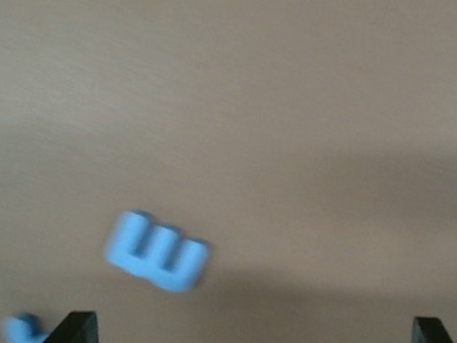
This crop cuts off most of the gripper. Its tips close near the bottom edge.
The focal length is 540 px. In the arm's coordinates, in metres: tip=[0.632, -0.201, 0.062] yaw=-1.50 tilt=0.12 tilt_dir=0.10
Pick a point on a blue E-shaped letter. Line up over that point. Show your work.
Blue E-shaped letter: pixel (157, 251)
Going straight down, the gripper lands at: (266, 287)
Offset right in the image ≈ -0.046 m
Offset up in the image ≈ 0.017 m
Image right, in the arm's axes = (cos(yaw), sin(yaw)) = (cos(-1.50), sin(-1.50)) = (0.071, -0.997)
Image up, in the arm's axes = (-sin(yaw), cos(yaw)) = (0.997, 0.071)
Move = offset right × image right + offset up × image up = -0.046 × (0.071, -0.997) + 0.017 × (0.997, 0.071) = (0.014, 0.047) m
Target = tip + move = (0.632, -0.201) + (0.014, 0.047) = (0.646, -0.154) m
Length of the move = √(0.014² + 0.047²) = 0.049 m
Lined up to begin with (within 0.02 m)? 0.049 ≥ 0.02, so no
